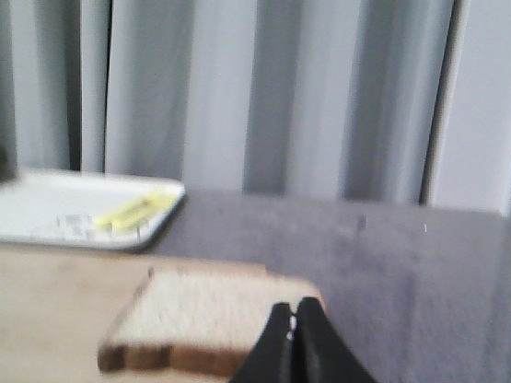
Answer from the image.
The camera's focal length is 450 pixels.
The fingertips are 5.0 inches off the table.
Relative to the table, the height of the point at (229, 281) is 1.4 inches.
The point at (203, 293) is 1.4 inches above the table.
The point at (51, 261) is 0.8 inches above the table.
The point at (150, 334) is 1.4 inches above the table.
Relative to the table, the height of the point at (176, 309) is 1.4 inches.
